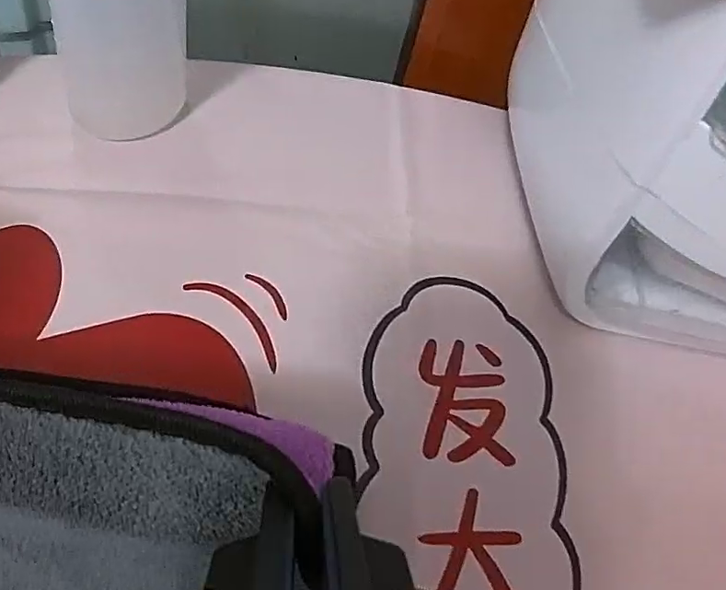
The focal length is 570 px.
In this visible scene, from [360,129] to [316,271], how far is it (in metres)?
0.097

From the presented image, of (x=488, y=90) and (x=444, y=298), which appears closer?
(x=444, y=298)

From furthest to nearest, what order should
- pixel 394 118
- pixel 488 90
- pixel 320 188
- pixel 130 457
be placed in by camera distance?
pixel 488 90 > pixel 394 118 > pixel 320 188 > pixel 130 457

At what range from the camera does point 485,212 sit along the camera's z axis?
0.869 feet

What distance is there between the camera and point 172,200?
23.1 centimetres

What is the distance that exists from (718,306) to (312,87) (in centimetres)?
24.0

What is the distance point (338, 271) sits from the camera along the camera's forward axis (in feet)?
0.743

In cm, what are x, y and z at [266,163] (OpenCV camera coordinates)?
(-4.4, -6.2, 25.4)

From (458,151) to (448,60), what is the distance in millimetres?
81

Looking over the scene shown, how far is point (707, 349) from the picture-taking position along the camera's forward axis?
247 millimetres

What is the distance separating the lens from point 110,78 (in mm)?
222

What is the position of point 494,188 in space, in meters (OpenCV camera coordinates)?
(0.067, -0.054, 0.277)

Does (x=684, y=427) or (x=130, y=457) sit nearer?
(x=130, y=457)

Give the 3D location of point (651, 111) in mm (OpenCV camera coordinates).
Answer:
(89, -57, 151)

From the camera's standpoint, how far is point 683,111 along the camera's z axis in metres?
0.138

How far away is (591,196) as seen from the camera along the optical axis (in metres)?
0.190

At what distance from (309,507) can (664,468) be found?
175 millimetres

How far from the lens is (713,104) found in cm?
13.1

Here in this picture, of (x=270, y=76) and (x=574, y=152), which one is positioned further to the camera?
(x=270, y=76)

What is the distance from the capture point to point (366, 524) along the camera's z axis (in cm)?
17.1

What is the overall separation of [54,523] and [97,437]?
0.029 metres

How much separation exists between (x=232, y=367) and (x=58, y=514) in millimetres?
81

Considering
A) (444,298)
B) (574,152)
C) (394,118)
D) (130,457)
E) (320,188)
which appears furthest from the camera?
(394,118)
